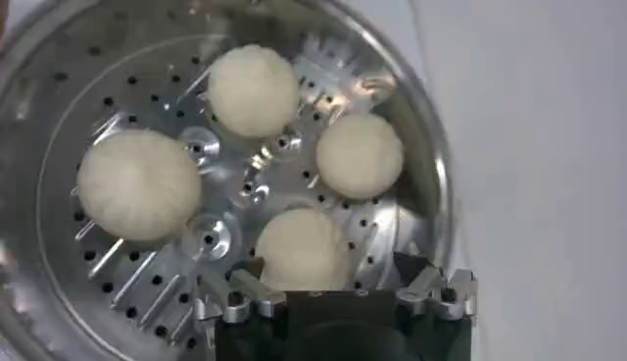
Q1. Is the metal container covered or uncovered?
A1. Uncovered

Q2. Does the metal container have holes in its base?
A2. Yes, the base of the metal container is perforated with small holes.

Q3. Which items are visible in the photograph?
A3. Four white buns, a perforated metal steamer, a black gripper, and a pale surface

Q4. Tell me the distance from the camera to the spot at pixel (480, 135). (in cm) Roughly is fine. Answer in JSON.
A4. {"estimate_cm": 48}

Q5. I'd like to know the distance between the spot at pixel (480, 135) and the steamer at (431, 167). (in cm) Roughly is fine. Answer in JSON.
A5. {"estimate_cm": 29}

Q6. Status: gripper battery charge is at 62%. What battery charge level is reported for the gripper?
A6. 62%

